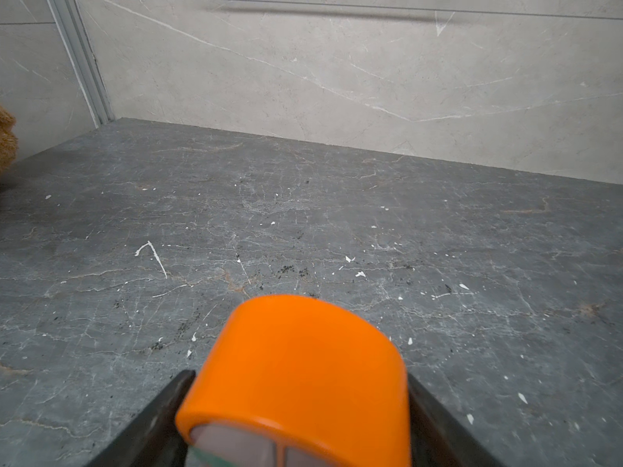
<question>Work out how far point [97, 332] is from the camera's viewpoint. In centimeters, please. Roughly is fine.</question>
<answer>approximately 22 centimeters</answer>
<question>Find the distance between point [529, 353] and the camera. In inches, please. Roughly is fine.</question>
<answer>approximately 10 inches</answer>
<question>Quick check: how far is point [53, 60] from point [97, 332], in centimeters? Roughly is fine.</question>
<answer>approximately 65 centimeters</answer>
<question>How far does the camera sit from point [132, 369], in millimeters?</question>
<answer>approximately 200 millimeters</answer>
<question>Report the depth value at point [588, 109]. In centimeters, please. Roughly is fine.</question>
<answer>approximately 49 centimeters</answer>
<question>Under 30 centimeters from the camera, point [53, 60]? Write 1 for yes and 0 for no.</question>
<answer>0</answer>
